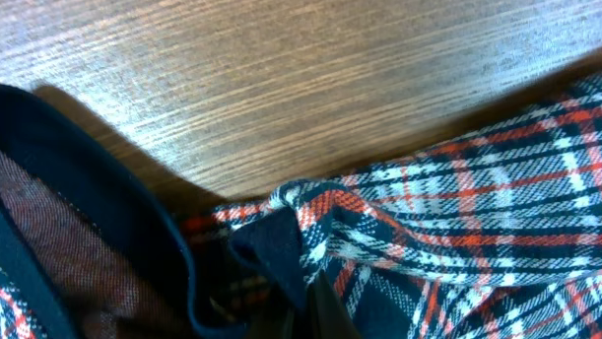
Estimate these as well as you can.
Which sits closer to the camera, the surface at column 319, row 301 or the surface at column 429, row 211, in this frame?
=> The surface at column 319, row 301
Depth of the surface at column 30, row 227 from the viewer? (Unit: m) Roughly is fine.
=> About 0.13 meters
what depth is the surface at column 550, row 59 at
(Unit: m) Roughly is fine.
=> About 0.14 meters
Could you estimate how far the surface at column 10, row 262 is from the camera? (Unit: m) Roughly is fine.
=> About 0.12 meters
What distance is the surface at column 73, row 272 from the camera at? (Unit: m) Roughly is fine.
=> About 0.13 meters
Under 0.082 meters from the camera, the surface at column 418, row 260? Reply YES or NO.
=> NO
